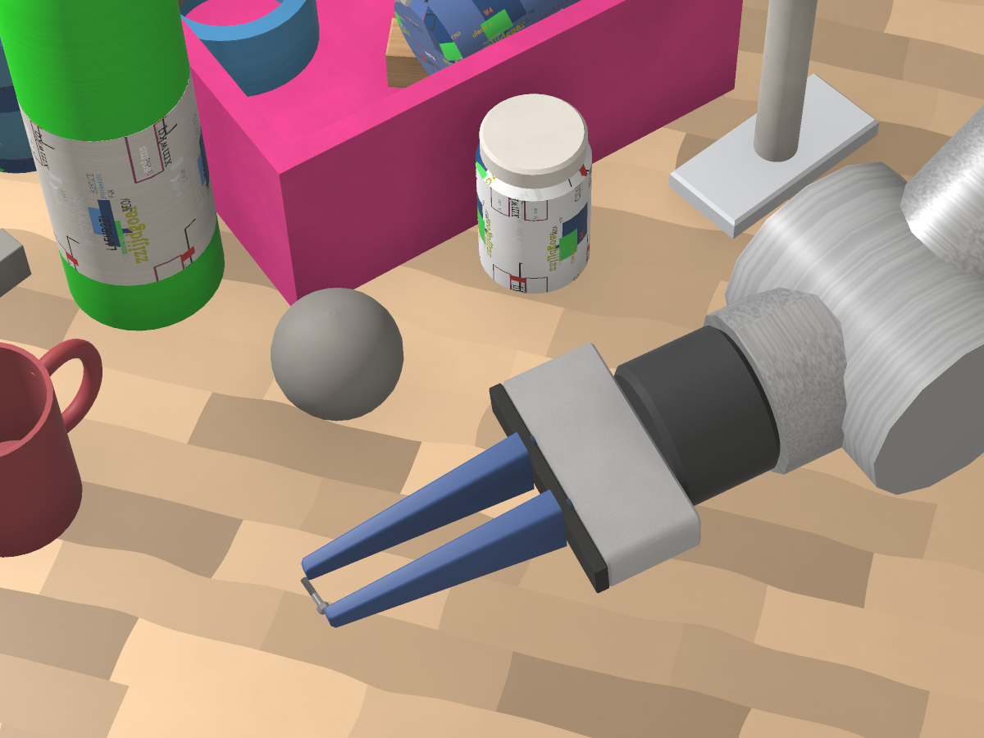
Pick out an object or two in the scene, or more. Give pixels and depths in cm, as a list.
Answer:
- bolt (314, 595): 92.2 cm
- mug (46, 451): 111.5 cm

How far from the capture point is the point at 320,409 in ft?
3.84

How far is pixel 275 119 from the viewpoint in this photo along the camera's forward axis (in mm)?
1330

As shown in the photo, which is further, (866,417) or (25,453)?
(25,453)

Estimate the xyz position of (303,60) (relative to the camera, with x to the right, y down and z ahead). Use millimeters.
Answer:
(-112, -184, 1348)

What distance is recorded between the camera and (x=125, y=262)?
1196 mm

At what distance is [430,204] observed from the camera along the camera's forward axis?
1.25m

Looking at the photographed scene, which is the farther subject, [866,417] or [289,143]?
[289,143]

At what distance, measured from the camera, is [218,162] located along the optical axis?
1239 millimetres

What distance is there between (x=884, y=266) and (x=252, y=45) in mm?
506

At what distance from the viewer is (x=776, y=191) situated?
1.27m

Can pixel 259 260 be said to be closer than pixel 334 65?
Yes

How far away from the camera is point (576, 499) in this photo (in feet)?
3.03

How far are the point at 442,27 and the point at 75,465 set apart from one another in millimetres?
312

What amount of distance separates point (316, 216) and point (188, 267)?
8.1cm

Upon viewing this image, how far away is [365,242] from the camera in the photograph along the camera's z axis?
1233 mm

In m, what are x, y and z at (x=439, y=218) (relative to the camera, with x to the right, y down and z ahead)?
(-0.029, -0.084, 1.258)

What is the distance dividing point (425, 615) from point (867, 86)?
43.8cm
